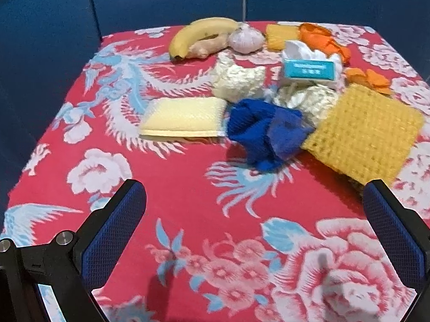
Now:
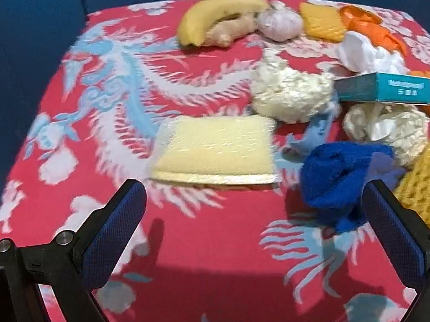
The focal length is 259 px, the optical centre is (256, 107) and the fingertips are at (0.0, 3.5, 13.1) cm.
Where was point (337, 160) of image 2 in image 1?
[245, 108]
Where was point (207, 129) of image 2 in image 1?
[180, 105]
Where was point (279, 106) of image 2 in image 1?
[225, 88]
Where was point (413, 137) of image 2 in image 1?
[319, 104]
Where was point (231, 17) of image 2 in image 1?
[209, 37]
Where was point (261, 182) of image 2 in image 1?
[210, 136]
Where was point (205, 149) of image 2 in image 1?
[176, 115]
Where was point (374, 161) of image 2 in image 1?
[279, 114]
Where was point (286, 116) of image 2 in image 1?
[233, 97]
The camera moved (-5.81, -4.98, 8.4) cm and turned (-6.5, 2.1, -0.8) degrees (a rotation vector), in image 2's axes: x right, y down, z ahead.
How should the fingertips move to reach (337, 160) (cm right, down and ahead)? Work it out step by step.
In image 1: (245, 108)
Lens distortion: small
With the camera's turn undone = (245, 108) rotated by (6.5, -2.1, 0.8) degrees = (236, 78)
Disparity in x = 236 - 337 = -101 px
Pixels from centre = 236 - 256 = -20 px
Depth = (focal length * move right - pixels from centre * move ahead) / disparity = (259 * (-5.81) - (-20) * 8.4) / (-101) = (-1504.79 - (-168)) / (-101) = -1336.79 / (-101) = 13.2 cm
Right of the camera ~ 4.3 cm
Down from the camera ~ 2.9 cm
From the fingertips = (right, down, depth) - fingertips = (4.3, 2.9, 13.2) - (0.0, 3.5, 13.1) = (4.3, -0.6, 0.1) cm
If I closed now, would that point be between the fingertips? maybe
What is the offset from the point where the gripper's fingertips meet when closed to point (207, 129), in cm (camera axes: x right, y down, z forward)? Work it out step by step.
In image 1: (180, 105)
Lens distortion: small
With the camera's turn undone = (180, 105) rotated by (6.5, -2.1, 0.8) degrees = (169, 74)
Disparity in y = 74 - 129 = -55 px
Pixels from centre = 74 - 107 = -33 px
Depth = (focal length * move down - pixels from centre * move ahead) / disparity = (259 * (-4.98) - (-33) * 8.4) / (-55) = (-1289.82 - (-277.2)) / (-55) = -1012.62 / (-55) = 18.4 cm
Right of the camera = (x - centre x) * depth / focal length = (207 - 256) * 18.4 / 259 = -3.5 cm
Down from the camera = (y - centre y) * depth / focal length = (129 - 107) * 18.4 / 259 = 1.6 cm
From the fingertips = (right, down, depth) - fingertips = (-3.5, 1.6, 18.4) - (0.0, 3.5, 13.1) = (-3.5, -1.9, 5.3) cm
If I closed now, would that point be between the fingertips? no
